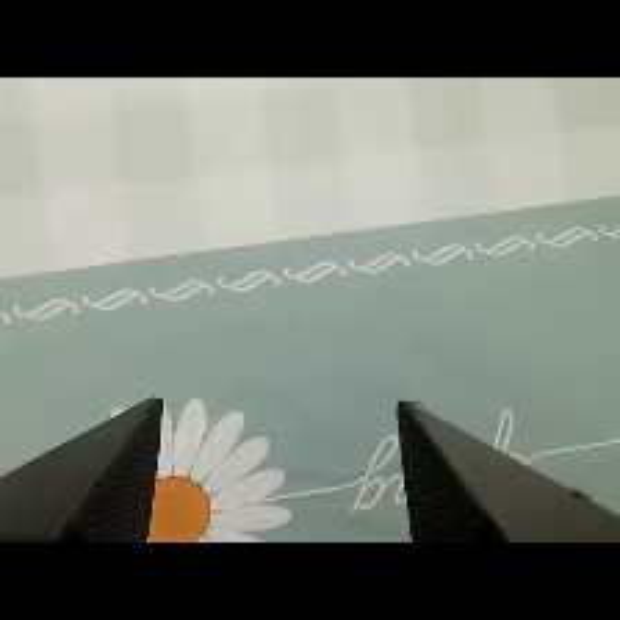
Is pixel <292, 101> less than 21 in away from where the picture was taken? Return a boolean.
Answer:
true
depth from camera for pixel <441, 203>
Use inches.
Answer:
14.2 in
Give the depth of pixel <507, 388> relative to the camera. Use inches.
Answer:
14.4 in
